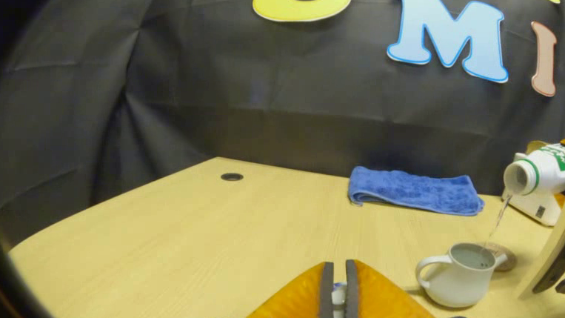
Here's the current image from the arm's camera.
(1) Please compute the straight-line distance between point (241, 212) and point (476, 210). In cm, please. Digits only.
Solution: 51.7
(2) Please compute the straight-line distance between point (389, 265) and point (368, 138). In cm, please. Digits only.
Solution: 41.0
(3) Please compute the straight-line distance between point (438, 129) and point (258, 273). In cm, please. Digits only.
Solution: 58.1
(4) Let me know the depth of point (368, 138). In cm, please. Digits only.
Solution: 59.6
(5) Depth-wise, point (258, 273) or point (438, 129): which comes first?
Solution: point (258, 273)
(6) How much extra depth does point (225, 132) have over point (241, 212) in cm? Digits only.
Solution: 29.8
